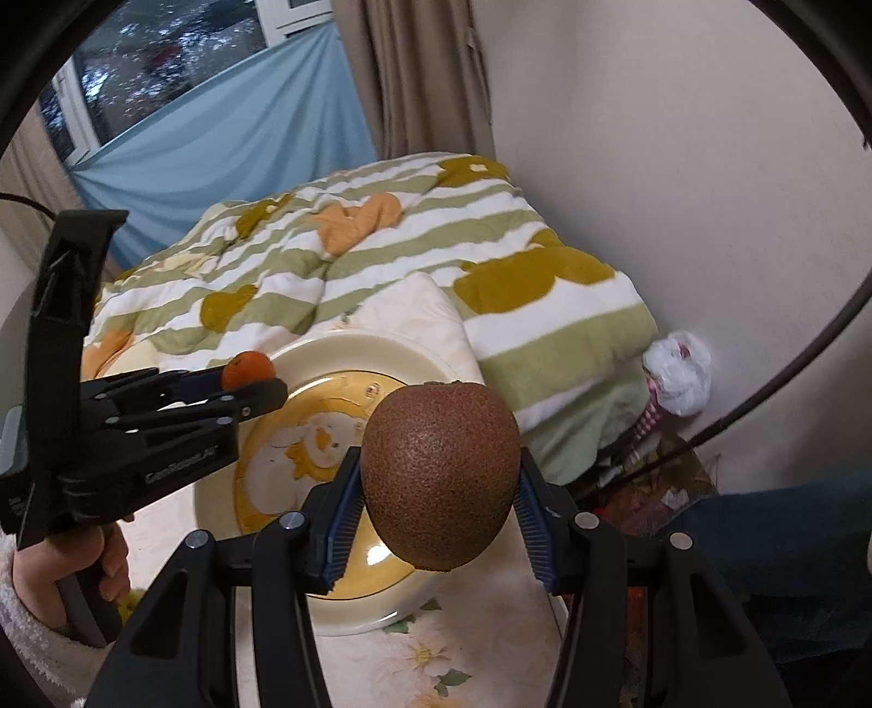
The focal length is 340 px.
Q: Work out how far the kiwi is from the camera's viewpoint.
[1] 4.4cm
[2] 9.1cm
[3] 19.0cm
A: [2] 9.1cm
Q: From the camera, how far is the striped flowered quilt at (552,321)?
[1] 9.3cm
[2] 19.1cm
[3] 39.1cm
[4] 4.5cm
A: [3] 39.1cm
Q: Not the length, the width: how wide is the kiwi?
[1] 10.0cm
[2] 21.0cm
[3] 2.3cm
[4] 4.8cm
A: [4] 4.8cm
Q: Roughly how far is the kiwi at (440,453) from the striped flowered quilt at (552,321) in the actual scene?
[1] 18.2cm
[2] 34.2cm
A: [2] 34.2cm
